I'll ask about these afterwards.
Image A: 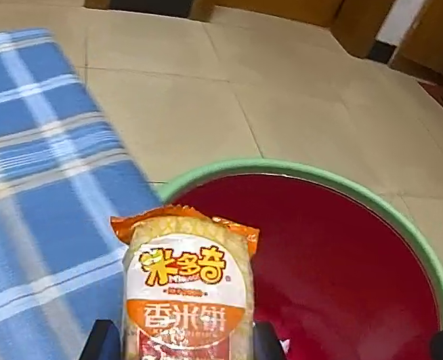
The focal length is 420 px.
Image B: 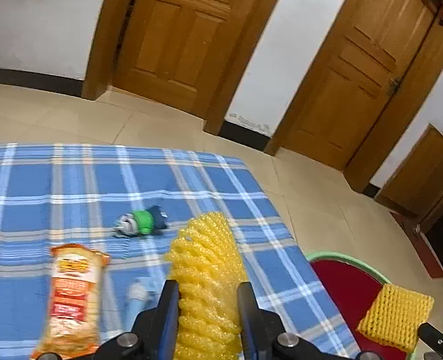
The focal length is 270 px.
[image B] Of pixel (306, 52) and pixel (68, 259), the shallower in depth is pixel (68, 259).
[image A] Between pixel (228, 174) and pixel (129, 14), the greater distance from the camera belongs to pixel (129, 14).
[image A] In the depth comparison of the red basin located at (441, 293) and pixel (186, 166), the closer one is the red basin located at (441, 293).
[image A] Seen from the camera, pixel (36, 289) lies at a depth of 17.3cm.
